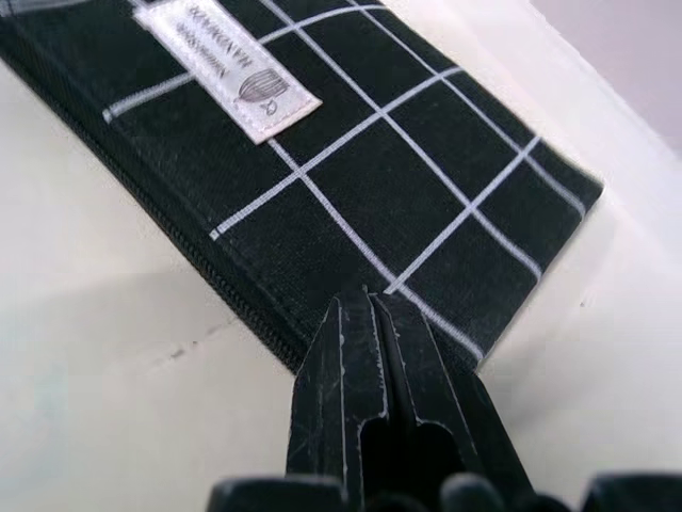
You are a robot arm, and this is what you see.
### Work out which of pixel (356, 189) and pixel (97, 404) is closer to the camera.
pixel (97, 404)

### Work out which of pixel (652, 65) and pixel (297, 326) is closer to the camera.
pixel (297, 326)

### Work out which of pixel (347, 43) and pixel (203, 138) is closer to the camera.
pixel (203, 138)

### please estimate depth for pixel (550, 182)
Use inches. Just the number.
5.8

